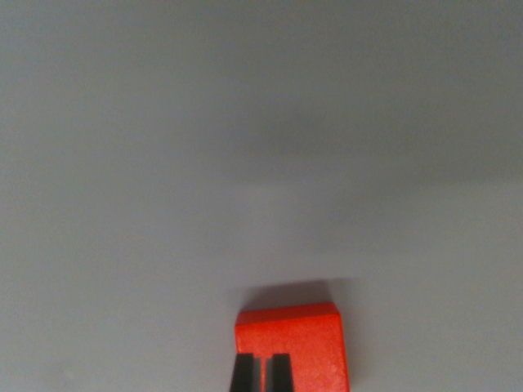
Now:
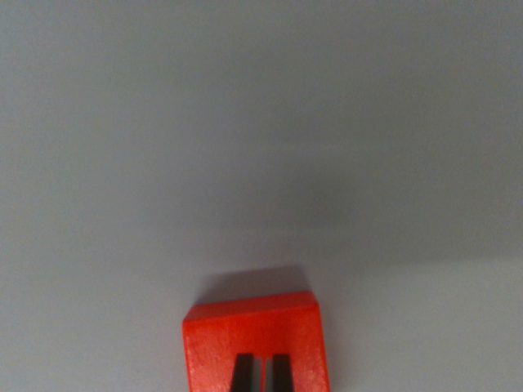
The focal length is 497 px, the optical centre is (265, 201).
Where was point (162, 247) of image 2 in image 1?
[216, 266]
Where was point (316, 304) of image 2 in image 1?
[338, 313]
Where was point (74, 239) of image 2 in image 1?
[148, 259]
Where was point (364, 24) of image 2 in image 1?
[378, 91]
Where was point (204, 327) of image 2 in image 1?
[251, 330]
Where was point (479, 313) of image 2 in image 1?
[468, 321]
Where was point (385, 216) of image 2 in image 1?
[393, 243]
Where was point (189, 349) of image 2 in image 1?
[240, 347]
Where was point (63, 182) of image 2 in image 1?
[139, 214]
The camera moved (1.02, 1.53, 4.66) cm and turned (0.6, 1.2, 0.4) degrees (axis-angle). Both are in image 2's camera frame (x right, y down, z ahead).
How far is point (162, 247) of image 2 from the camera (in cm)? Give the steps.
Same point in image 1: (216, 266)
Lens distortion: small
Without the rotation = (216, 266) rotated by (-0.6, -1.2, -0.4) degrees = (206, 272)
Disparity in x = 206 − 162 = 44 px
Pixels from centre = 206 − 265 = -59 px
Depth = (focal length × move right − pixels from centre × move ahead) ÷ disparity = (497 × 1.02 − (-59) × 4.66) ÷ 44 = (506.94 − (-274.94)) ÷ 44 = 781.88 ÷ 44 = 17.8 cm
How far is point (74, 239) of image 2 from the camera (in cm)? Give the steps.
Same point in image 1: (148, 259)
Lens distortion: small
Without the rotation = (148, 259) rotated by (-0.6, -1.2, -0.4) degrees = (137, 265)
Disparity in x = 137 − 74 = 63 px
Pixels from centre = 137 − 265 = -128 px
Depth = (focal length × move right − pixels from centre × move ahead) ÷ disparity = (497 × 1.02 − (-128) × 4.66) ÷ 63 = (506.94 − (-596.48)) ÷ 63 = 1103.42 ÷ 63 = 17.5 cm
